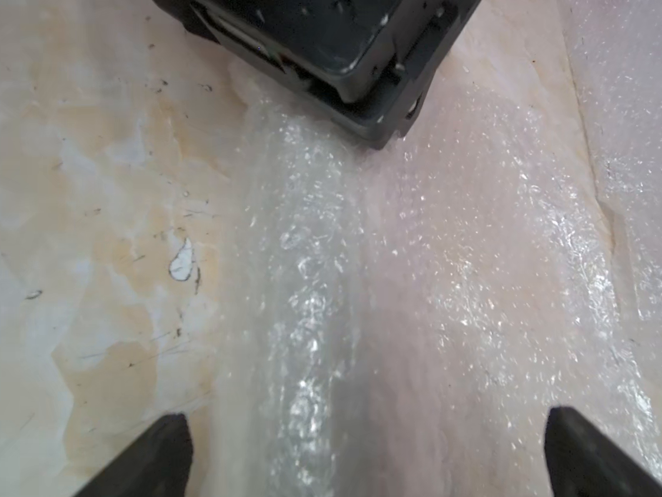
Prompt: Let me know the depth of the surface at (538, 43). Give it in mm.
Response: 376 mm

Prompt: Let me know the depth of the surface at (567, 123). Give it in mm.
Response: 346 mm

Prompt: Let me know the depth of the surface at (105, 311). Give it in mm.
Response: 151 mm

